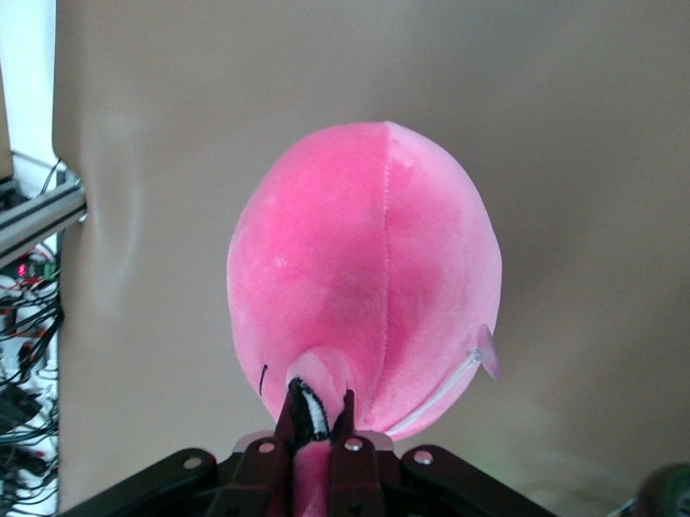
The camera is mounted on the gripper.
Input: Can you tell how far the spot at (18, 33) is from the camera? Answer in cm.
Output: Looks like 52.6 cm.
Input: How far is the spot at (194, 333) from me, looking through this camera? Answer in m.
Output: Depth: 0.764 m.
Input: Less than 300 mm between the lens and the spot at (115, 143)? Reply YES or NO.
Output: NO
